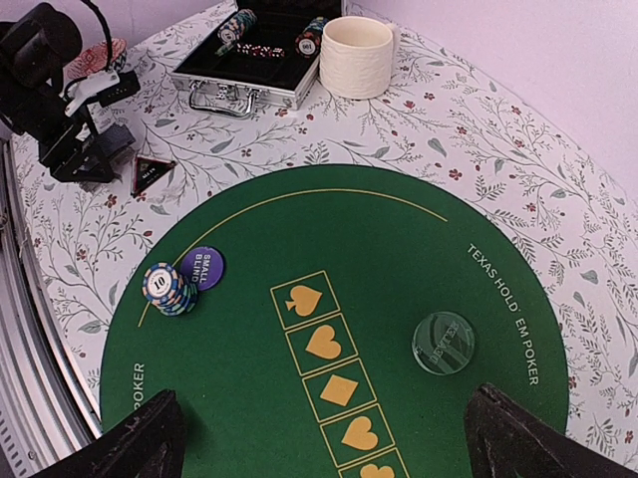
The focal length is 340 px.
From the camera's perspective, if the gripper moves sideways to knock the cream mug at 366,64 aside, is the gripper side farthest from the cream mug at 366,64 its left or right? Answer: left
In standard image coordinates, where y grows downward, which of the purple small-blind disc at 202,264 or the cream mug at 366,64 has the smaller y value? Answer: the cream mug
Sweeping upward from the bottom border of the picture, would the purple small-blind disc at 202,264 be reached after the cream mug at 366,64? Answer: no
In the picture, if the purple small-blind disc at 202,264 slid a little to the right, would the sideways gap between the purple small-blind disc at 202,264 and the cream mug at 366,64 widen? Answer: no
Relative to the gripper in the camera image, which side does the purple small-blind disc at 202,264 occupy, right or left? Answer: left
